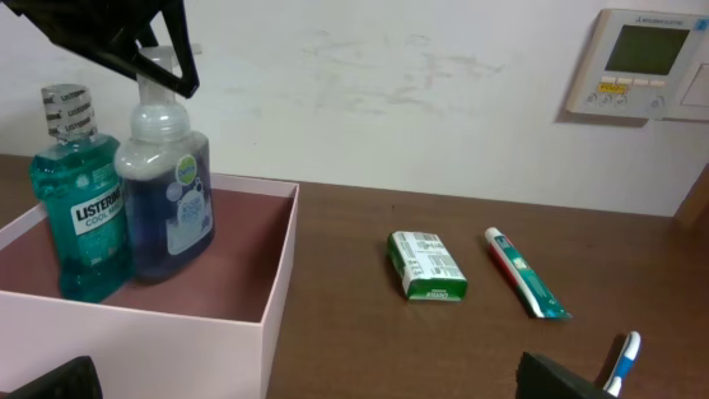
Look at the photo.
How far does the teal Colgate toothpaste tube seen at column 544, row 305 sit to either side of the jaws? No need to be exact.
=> Probably 23 centimetres to the right.
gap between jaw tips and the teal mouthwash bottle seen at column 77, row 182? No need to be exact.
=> It's 26 centimetres.
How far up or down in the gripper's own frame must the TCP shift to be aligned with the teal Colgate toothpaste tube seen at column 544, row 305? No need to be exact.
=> Move 16 centimetres down.
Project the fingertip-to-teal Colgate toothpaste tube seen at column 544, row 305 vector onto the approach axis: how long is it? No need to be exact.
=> That'd be 25 centimetres.
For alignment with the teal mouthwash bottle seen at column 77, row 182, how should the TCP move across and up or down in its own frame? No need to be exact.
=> You'd move 16 centimetres to the left and 2 centimetres down.
